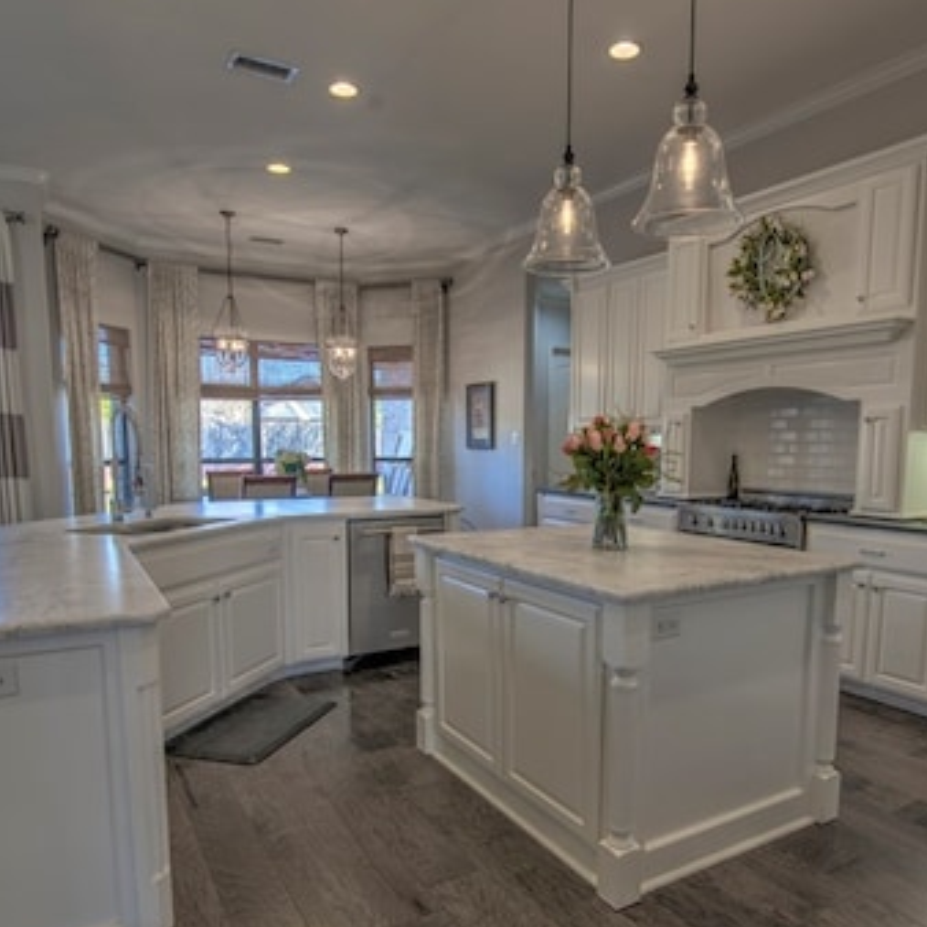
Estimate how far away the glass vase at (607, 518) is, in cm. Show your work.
Edge pixels: (609, 492), (609, 551)
True span ≈ 20.4 cm
Span in the image = 551 - 492 = 59 px
Focal length ≈ 780 px
Distance from the camera = focal length * true span / span in the image = 780 * 20.4 / 59 = 269.7 cm
